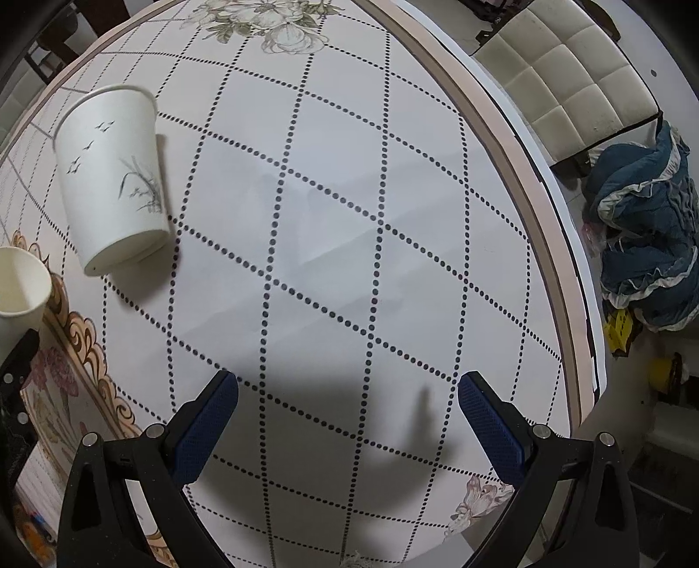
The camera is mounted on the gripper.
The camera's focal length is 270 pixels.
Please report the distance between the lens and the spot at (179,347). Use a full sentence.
The estimated depth of the spot at (179,347) from the camera is 13.0 centimetres.

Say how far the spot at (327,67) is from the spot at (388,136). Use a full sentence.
The direct distance between the spot at (327,67) and the spot at (388,136) works out to 7.6 centimetres.

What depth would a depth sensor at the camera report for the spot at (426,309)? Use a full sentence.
Along the camera's viewing axis, the spot at (426,309) is 15.1 centimetres out.

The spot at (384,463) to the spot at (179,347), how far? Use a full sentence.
The 3D distance between the spot at (384,463) and the spot at (179,347) comes to 14.5 centimetres.

